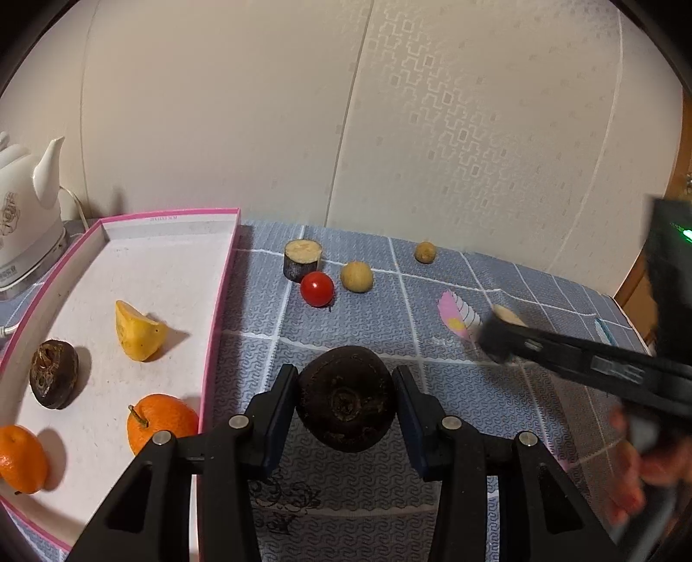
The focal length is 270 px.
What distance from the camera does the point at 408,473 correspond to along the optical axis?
12.2cm

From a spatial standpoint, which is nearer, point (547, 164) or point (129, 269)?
point (129, 269)

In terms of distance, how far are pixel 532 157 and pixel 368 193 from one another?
236mm

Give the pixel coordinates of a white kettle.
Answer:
(26,225)

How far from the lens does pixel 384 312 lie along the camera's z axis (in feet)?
0.716

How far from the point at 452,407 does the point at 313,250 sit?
0.165 m

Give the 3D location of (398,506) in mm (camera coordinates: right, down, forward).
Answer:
(28, 108, 107)

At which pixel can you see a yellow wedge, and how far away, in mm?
[138, 330], 119 mm

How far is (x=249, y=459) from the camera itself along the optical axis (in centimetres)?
6.3

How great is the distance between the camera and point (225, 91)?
201mm

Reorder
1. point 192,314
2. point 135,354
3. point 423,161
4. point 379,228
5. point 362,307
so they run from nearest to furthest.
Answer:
1. point 135,354
2. point 192,314
3. point 362,307
4. point 423,161
5. point 379,228

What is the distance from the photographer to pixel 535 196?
28.7cm

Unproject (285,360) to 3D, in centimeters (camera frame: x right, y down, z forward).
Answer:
(-3.8, 3.8, 16.4)

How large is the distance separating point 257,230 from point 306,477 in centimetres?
25.1

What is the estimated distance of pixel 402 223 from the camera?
32.3 centimetres

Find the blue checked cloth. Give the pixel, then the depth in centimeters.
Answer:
(368,484), 11.5 centimeters

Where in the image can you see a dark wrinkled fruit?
(54, 374)

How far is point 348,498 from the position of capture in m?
0.108

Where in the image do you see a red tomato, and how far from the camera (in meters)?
[317,288], 0.196 meters

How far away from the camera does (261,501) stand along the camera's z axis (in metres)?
0.098

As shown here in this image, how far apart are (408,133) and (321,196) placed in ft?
0.415

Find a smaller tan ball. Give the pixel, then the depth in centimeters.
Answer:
(425,251), 28.1 centimeters

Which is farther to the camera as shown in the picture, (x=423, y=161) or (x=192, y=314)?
(x=423, y=161)
